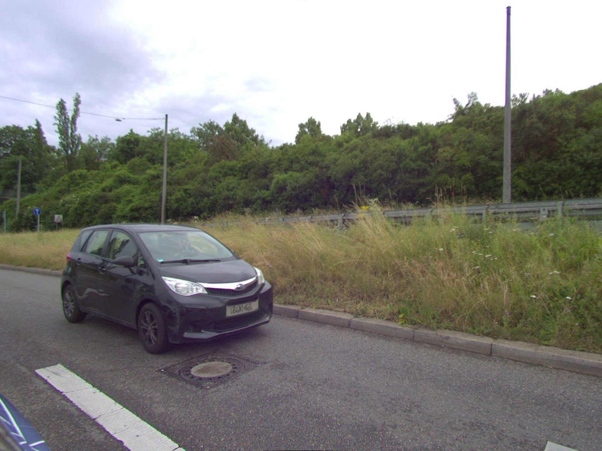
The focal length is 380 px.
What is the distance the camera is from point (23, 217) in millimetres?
52250

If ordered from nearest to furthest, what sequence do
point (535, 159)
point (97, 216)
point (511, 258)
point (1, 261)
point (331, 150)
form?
1. point (511, 258)
2. point (1, 261)
3. point (535, 159)
4. point (331, 150)
5. point (97, 216)

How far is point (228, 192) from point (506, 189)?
23824mm

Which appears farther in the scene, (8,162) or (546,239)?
(8,162)

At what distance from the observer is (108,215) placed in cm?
4275

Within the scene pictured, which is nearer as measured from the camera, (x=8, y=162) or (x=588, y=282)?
(x=588, y=282)

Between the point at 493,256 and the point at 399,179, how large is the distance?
19.7 metres

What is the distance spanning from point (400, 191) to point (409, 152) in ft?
8.79

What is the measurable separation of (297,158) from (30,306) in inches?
1120

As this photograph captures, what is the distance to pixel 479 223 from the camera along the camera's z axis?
24.7 feet

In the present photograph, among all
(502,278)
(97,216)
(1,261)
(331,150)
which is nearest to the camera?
(502,278)

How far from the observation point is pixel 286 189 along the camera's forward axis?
30108mm

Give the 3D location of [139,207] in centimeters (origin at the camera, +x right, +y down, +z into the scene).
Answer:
(-1752, -189, 4085)

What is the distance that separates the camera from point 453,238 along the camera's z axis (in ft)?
21.5

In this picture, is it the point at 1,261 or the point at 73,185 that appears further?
the point at 73,185

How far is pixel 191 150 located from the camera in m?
56.5

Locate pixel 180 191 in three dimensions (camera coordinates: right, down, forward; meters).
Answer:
(-11.82, -3.20, 36.84)

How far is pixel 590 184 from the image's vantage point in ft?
61.7

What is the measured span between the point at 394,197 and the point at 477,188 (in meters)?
5.12

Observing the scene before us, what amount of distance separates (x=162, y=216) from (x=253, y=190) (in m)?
9.97

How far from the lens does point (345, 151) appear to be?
32892 millimetres

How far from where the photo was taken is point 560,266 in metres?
4.99

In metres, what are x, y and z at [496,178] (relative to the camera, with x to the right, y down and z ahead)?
(11.13, -2.60, 21.27)
